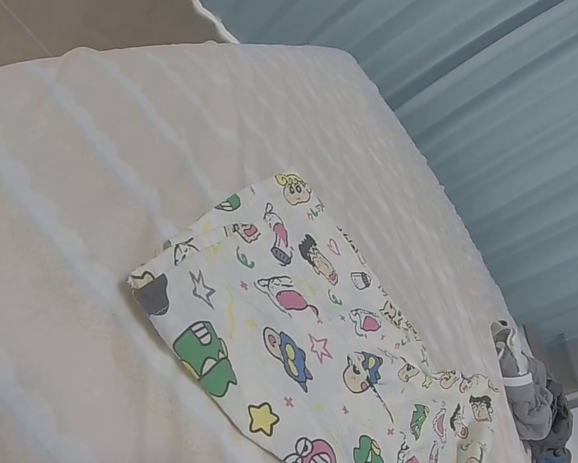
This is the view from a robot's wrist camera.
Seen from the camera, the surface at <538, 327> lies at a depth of 175.5 centimeters.
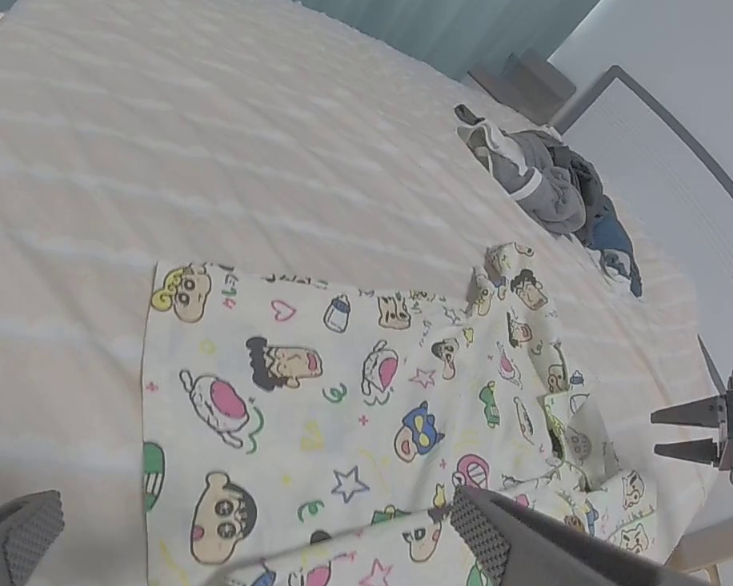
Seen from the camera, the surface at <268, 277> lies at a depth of 33.4 centimeters.
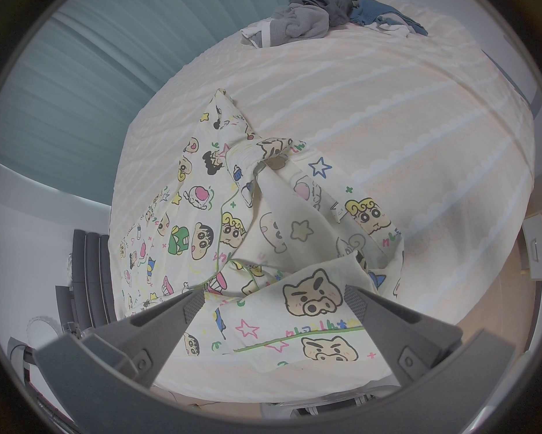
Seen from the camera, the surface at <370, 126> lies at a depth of 15.6 centimeters.
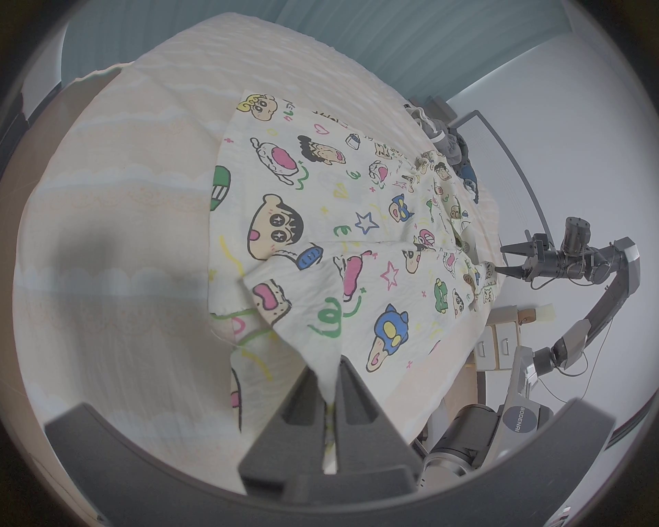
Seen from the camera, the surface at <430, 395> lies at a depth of 16.0 centimeters.
